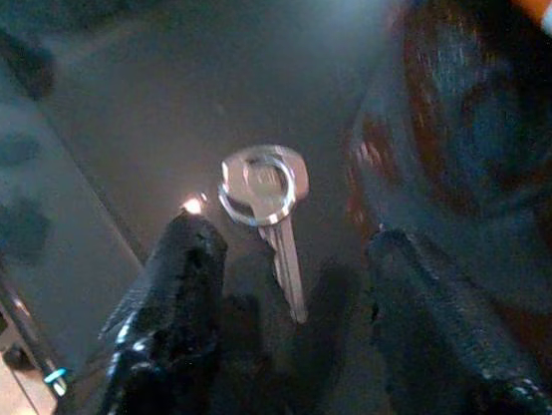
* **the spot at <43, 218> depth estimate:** 146 mm
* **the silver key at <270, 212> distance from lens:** 124 mm
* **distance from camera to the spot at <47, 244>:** 141 mm
